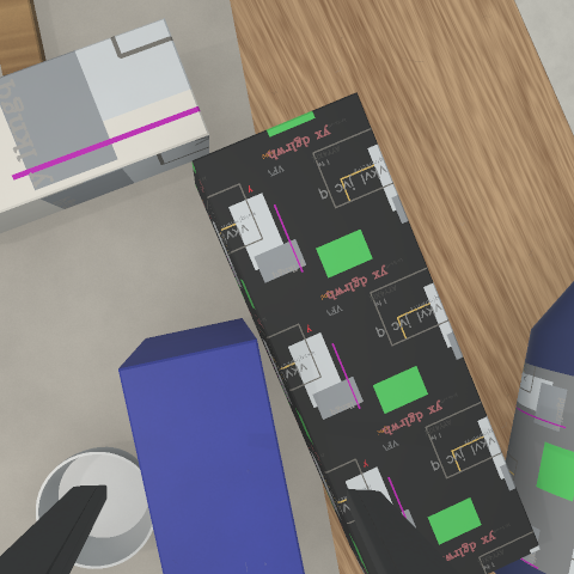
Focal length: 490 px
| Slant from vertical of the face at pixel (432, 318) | 90 degrees |
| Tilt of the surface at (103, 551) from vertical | 14 degrees |
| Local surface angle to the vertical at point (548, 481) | 30 degrees |
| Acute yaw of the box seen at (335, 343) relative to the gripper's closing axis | 66 degrees |
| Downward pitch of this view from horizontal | 80 degrees |
